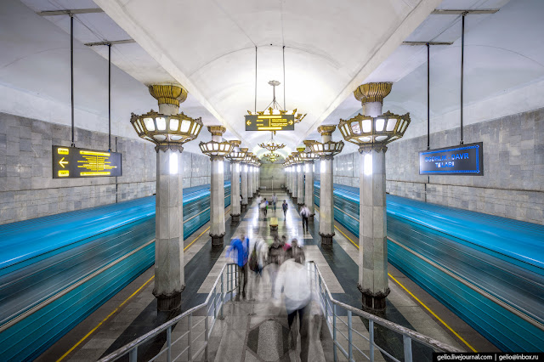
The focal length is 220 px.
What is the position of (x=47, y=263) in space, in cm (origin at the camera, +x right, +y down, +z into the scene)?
(-421, 155, 417)

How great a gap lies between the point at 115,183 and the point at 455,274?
11.9m

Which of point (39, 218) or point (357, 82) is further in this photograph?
point (39, 218)

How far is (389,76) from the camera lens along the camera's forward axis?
15.7 ft

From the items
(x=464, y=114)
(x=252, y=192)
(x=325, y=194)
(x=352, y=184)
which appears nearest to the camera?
(x=464, y=114)

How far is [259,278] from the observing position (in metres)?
6.73

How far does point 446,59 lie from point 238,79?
5.83 meters

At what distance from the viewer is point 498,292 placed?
4.15 m

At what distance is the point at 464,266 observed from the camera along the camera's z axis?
4969 mm

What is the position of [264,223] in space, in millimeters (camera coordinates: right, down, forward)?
(-473, 2810, 14578)

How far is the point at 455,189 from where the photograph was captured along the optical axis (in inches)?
315

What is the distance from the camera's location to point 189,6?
3.96m

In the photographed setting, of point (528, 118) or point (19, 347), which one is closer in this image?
point (19, 347)

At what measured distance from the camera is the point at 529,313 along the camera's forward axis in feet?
11.9

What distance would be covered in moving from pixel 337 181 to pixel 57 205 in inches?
942

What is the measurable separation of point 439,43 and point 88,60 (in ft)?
25.7

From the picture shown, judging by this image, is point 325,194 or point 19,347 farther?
point 325,194

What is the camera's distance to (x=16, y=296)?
143 inches

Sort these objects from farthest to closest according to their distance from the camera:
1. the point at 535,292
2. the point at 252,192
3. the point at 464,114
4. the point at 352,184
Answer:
the point at 252,192 → the point at 352,184 → the point at 464,114 → the point at 535,292

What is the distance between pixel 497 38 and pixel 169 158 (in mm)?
7849

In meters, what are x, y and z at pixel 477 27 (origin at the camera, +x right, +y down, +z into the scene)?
(3.95, -2.95, 4.28)

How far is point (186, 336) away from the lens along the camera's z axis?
4.49 metres

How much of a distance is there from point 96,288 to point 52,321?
114 centimetres
